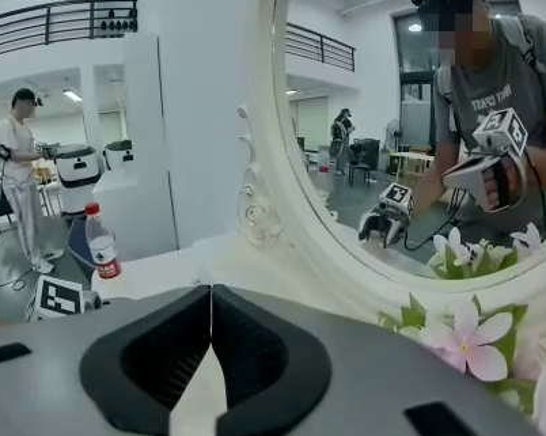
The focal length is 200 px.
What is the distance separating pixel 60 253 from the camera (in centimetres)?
143.1

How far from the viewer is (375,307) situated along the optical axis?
0.25m

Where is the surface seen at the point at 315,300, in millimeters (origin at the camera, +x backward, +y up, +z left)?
(-360, -142, -77)

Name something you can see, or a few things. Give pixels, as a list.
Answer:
- oval mirror [443, 76]

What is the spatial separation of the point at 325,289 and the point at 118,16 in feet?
14.45

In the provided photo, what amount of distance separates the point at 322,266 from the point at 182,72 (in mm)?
922

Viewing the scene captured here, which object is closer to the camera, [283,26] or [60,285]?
[60,285]

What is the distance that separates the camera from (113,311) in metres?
0.06

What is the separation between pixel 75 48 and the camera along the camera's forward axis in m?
1.49

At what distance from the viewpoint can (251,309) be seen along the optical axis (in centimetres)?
9.1

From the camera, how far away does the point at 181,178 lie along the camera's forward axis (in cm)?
110.3

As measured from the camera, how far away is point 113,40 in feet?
5.86

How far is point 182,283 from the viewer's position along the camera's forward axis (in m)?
0.46

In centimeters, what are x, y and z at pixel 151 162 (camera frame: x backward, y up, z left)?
(-130.2, 40.6, 88.7)

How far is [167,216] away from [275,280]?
142.7cm

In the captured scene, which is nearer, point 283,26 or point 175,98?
point 283,26

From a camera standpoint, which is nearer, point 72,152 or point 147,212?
point 147,212

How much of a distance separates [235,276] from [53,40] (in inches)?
171.30
